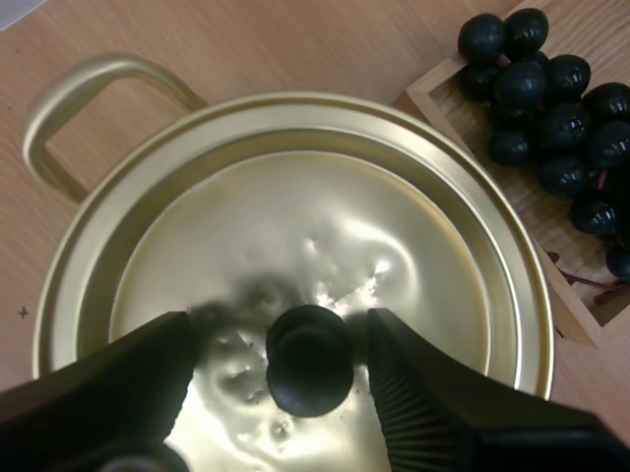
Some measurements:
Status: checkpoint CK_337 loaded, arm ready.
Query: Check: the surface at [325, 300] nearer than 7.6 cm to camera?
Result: No.
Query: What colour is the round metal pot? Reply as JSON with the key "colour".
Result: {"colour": "gold"}
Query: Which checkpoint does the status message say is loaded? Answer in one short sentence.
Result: The loaded checkpoint is CK_337.
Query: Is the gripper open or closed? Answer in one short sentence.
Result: The gripper is open, with a gap between its two fingers.
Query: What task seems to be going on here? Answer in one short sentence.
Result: The gripper seems to be handling a dark, rounded object over a shiny metal pot.
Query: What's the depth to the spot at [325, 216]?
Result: ~13.0 cm.
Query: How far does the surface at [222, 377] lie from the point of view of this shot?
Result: ~12.8 cm.
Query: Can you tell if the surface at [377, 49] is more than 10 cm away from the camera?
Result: Yes.
